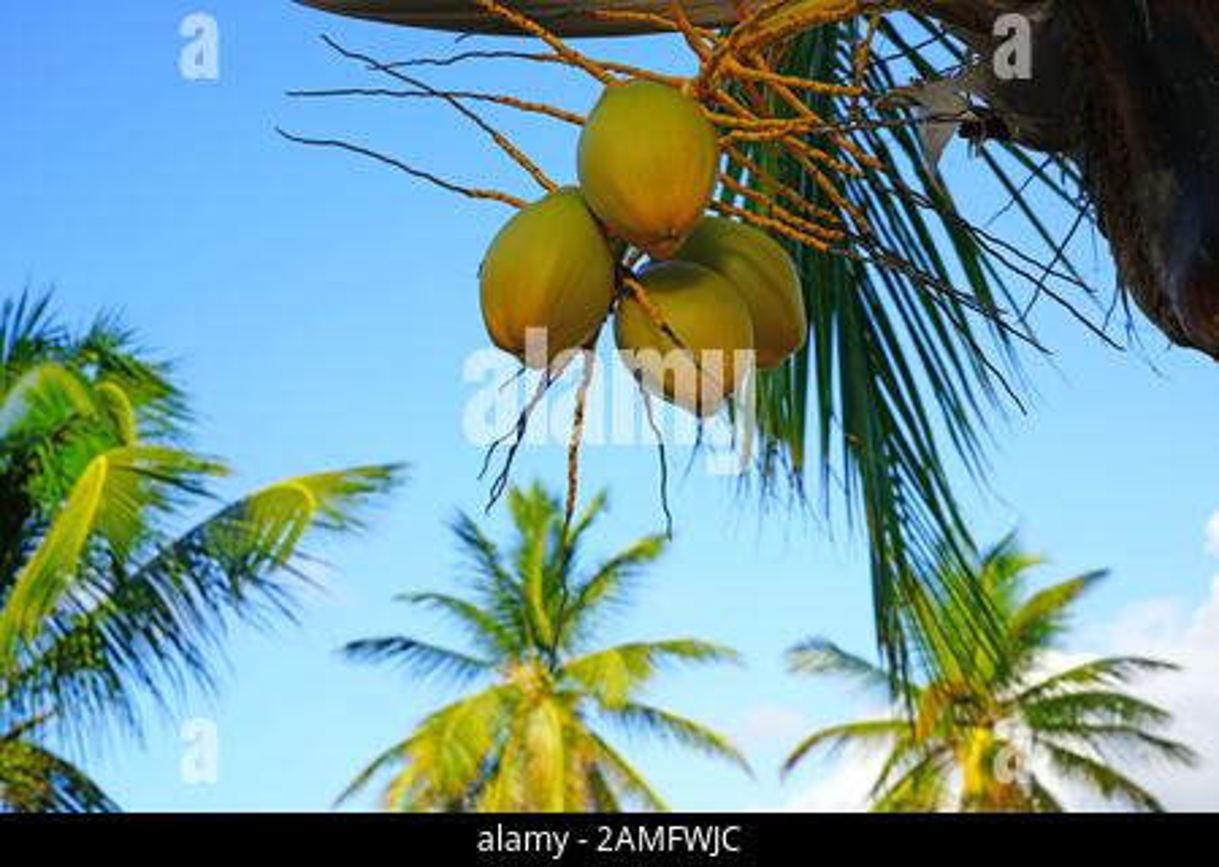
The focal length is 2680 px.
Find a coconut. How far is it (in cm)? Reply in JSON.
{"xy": [648, 163], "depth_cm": 353.1}
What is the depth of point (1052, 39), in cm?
401.7
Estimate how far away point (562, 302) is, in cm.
358.7
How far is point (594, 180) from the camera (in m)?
3.571
